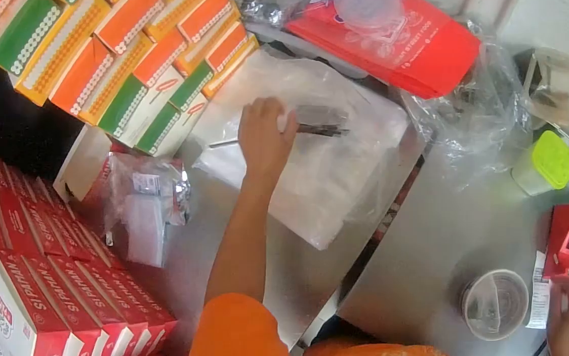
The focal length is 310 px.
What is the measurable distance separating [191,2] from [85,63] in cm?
21.4

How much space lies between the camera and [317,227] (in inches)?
22.57

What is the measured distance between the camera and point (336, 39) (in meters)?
0.57

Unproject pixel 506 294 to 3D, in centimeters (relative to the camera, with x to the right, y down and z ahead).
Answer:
(37.8, 21.3, 41.6)

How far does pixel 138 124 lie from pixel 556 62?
890 millimetres

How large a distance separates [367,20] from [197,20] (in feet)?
1.10

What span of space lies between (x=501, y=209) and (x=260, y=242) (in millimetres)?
548

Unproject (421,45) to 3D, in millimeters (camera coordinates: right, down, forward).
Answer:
(265, -260, 531)

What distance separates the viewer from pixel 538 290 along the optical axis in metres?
0.44

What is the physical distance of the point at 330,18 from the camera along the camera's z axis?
583 millimetres

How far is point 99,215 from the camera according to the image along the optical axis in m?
0.67

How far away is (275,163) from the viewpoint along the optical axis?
1.456 feet

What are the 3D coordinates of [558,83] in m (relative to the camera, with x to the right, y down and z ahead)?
(0.567, -0.192, 0.442)

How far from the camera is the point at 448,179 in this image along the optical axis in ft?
1.82

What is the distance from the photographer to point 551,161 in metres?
0.41

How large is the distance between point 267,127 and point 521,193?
1.995 feet

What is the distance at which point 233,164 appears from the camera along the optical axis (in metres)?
0.61

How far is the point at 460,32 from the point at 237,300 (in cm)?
64.5
